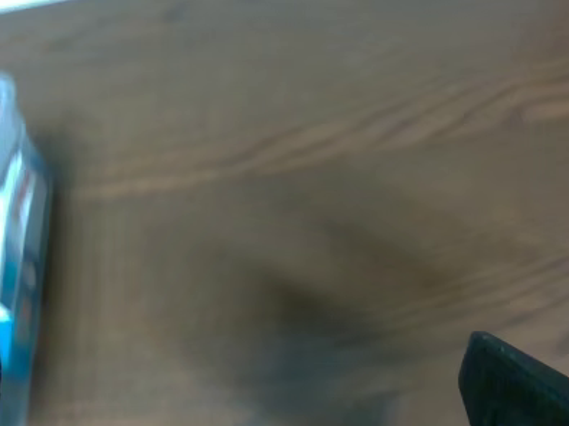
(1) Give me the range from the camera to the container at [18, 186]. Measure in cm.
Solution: About 31.1 cm from the camera.
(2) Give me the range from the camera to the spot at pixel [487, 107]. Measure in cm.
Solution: About 41.5 cm from the camera.
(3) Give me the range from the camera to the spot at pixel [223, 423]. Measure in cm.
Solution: About 27.4 cm from the camera.
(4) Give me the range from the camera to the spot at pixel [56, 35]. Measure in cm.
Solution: About 50.7 cm from the camera.
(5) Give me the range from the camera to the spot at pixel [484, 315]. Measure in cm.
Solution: About 31.0 cm from the camera.
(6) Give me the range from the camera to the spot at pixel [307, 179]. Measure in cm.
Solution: About 37.6 cm from the camera.
